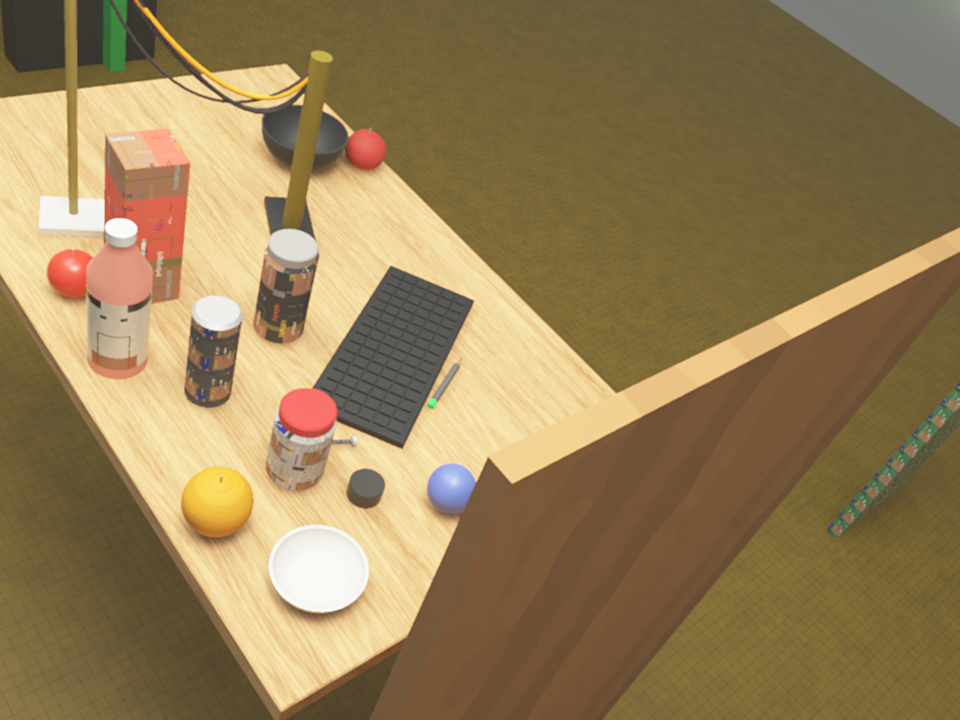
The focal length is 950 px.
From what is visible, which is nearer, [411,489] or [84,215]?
[411,489]

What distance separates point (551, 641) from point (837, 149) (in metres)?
3.889

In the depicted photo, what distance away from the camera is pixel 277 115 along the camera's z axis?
1473 mm

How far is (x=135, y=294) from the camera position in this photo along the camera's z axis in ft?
3.292

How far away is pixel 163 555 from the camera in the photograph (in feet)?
6.287

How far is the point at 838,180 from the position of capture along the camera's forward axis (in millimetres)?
3993

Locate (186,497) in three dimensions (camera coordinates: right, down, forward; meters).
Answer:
(-0.292, 0.137, 0.941)

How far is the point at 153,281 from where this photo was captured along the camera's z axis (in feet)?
3.783

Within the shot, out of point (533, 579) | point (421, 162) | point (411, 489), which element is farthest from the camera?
point (421, 162)

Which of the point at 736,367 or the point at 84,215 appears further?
the point at 84,215

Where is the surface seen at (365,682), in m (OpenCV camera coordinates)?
(-0.223, 0.629, 1.846)

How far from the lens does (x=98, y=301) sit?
3.289ft

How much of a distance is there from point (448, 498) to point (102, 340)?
41.8 centimetres

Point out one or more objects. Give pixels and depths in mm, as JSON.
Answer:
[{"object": "keyboard", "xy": [393, 355], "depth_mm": 1210}, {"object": "box", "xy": [150, 200], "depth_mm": 1065}]

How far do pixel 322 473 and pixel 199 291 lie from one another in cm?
33.1

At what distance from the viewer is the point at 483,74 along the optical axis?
12.370 feet

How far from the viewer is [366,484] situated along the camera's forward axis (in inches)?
41.22

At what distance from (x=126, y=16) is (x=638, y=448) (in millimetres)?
2950
